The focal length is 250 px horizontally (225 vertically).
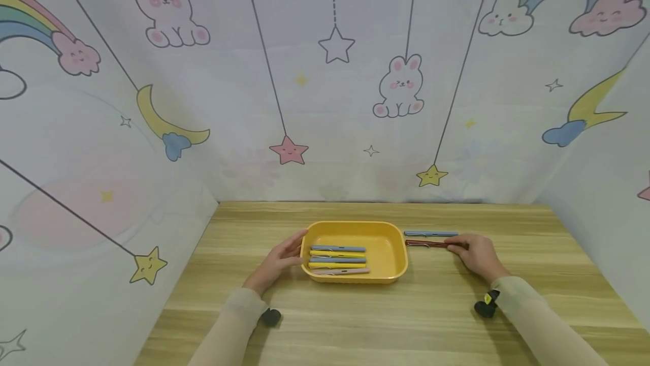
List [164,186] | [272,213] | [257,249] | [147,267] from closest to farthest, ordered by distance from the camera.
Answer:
[147,267], [164,186], [257,249], [272,213]

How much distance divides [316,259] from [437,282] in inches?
11.37

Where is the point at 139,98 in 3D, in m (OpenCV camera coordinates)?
(-0.408, -0.200, 0.535)

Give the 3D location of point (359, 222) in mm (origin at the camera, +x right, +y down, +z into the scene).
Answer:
(80, 118, 659)

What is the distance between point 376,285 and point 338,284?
90 mm

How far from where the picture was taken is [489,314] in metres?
0.488

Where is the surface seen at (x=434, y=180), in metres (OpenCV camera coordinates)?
(0.307, -0.007, 0.726)

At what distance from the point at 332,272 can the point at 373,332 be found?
0.509 ft

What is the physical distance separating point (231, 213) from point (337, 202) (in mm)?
330

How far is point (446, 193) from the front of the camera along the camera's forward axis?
755mm

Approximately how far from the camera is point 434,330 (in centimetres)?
50.0

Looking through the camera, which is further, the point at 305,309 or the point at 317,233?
the point at 317,233

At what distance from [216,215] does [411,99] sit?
642mm

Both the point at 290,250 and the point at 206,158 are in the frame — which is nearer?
the point at 290,250

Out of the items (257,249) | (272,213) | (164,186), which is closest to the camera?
(164,186)

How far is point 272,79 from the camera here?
53.3 cm

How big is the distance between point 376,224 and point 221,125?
482 millimetres

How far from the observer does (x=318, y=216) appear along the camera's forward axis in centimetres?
73.7

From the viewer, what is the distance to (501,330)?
1.631 feet

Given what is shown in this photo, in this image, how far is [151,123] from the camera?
0.558 meters

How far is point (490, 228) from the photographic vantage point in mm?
687

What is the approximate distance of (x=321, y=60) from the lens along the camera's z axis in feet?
1.620
